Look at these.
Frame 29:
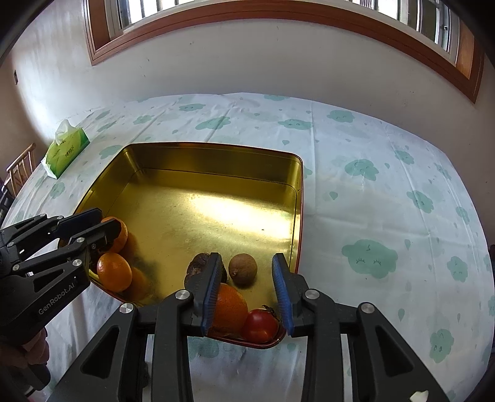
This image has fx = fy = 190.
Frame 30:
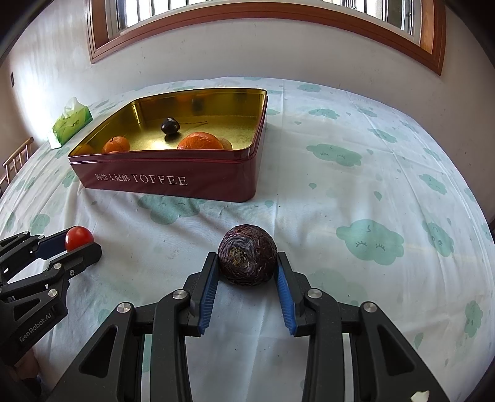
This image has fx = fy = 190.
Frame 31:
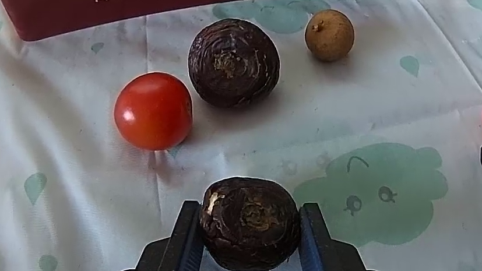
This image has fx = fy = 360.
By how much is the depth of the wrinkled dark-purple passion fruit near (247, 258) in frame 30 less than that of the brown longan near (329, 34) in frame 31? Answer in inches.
2.2
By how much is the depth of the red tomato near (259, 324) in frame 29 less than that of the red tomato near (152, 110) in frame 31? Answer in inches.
1.0
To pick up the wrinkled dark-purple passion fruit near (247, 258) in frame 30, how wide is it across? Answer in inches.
1.4
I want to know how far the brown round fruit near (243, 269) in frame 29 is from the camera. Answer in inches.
6.0
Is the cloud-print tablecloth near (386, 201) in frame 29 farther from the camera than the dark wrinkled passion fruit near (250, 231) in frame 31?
yep
